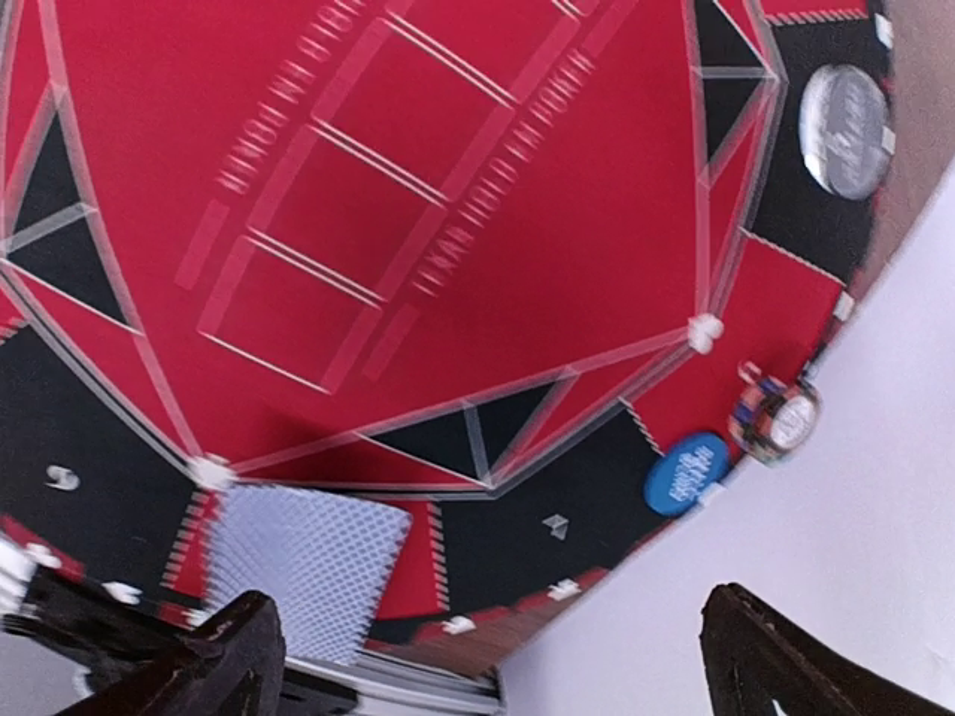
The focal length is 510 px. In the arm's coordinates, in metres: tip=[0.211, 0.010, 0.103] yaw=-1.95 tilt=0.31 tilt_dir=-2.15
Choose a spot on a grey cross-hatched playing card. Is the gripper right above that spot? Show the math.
Grey cross-hatched playing card: pixel (320, 551)
Going straight down, the gripper lands at: (406, 396)
Error right in the picture ≈ -0.041 m
Error up in the picture ≈ -0.041 m
Picture right, in the arm's axes = (cos(yaw), sin(yaw)) = (cos(-1.95), sin(-1.95)) = (-0.370, -0.929)
Picture up, in the arm's axes = (-sin(yaw), cos(yaw)) = (0.929, -0.370)
Move = error right × picture right + error up × picture up = -0.041 × (-0.370, -0.929) + (-0.041) × (0.929, -0.370) = (-0.023, 0.053) m
Target = tip + move = (0.211, 0.010) + (-0.023, 0.053) = (0.188, 0.063) m
Distance to move = √((-0.023)² + 0.053²) = 0.058 m
Lined up (within 0.02 m)? 0.058 ≥ 0.02, so no
